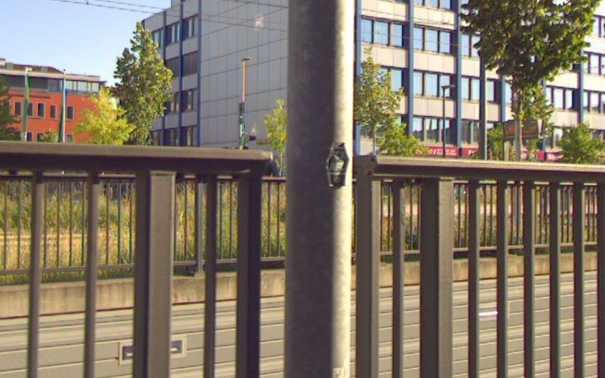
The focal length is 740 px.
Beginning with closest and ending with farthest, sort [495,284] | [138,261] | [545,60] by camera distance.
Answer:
[138,261]
[495,284]
[545,60]

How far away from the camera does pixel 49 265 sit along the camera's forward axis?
685 cm

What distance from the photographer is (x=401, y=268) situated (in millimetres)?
9465

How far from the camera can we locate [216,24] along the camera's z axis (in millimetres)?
58406

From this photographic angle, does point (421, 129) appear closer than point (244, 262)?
No

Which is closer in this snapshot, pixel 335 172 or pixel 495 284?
pixel 335 172

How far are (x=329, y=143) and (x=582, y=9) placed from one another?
1245 centimetres

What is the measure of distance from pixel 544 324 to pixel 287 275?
4599 mm

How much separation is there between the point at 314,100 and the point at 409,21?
186 ft

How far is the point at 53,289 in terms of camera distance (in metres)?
6.66

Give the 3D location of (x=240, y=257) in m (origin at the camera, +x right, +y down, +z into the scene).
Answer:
(-0.75, 0.78, 8.78)

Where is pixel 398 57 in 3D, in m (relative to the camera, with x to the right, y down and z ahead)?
(6.95, -9.37, 56.48)

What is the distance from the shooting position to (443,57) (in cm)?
5926

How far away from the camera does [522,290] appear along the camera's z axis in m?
10.8

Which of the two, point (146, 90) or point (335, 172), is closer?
point (335, 172)

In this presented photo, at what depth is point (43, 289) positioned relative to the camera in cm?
661

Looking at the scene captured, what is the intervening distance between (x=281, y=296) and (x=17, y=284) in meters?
2.94

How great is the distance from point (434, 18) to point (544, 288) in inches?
1969

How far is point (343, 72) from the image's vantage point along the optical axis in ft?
6.17

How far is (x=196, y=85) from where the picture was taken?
60.9 meters

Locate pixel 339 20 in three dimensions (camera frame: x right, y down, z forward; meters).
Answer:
(0.09, -0.42, 1.92)

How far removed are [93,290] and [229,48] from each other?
51247mm

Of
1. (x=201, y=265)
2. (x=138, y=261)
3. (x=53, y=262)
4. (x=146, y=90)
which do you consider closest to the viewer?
(x=53, y=262)
